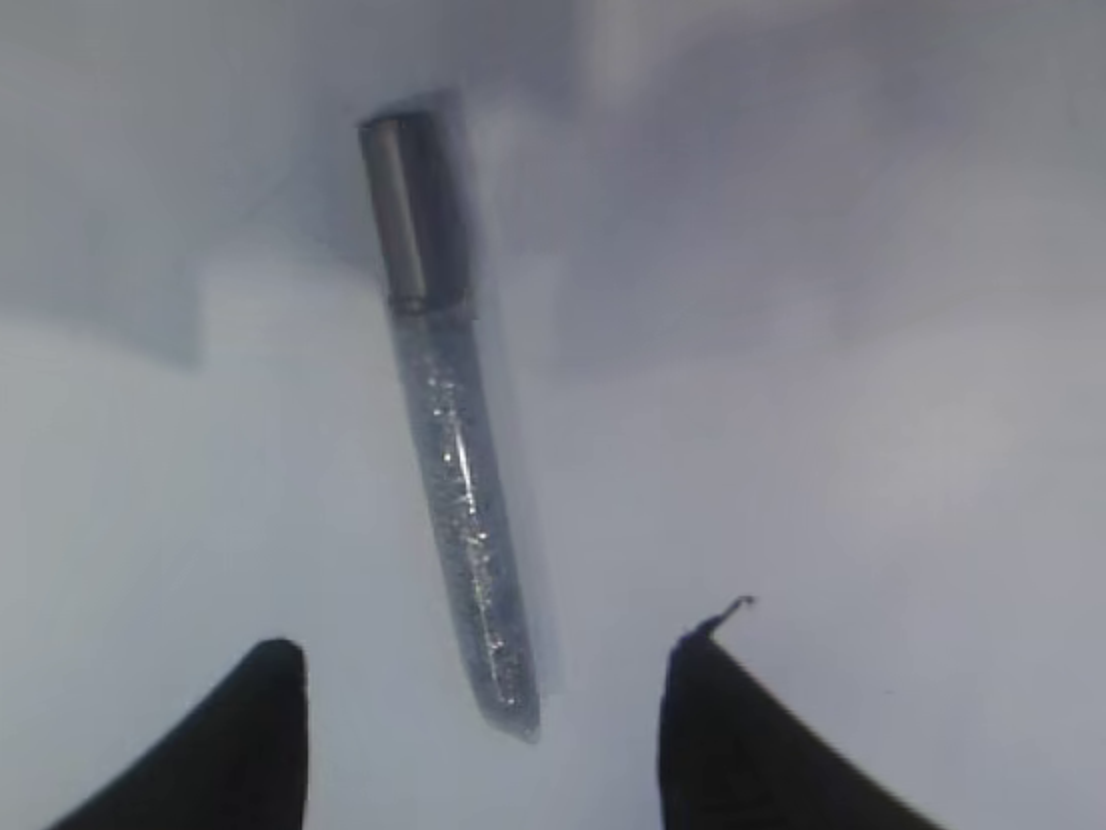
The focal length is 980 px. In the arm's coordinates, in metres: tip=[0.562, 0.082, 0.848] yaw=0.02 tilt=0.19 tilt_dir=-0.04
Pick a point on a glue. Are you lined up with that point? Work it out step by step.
Glue: pixel (457, 501)
Going straight down, the gripper lands at: (406, 461)
Error right in the image ≈ 0.009 m
Error up in the image ≈ -0.005 m
Image right, in the arm's axes = (cos(yaw), sin(yaw)) = (cos(0.02), sin(0.02)) = (1.000, 0.020)
Image up, in the arm's axes = (-sin(yaw), cos(yaw)) = (-0.020, 1.000)
Move = error right × image right + error up × image up = 0.009 × (1.000, 0.020) + (-0.005) × (-0.020, 1.000) = (0.009, -0.005) m
Goal = tip + move = (0.562, 0.082) + (0.009, -0.005) = (0.571, 0.077) m
Distance to move = √(0.009² + (-0.005)²) = 0.010 m
Lined up (within 0.02 m)? 0.010 < 0.02, so yes
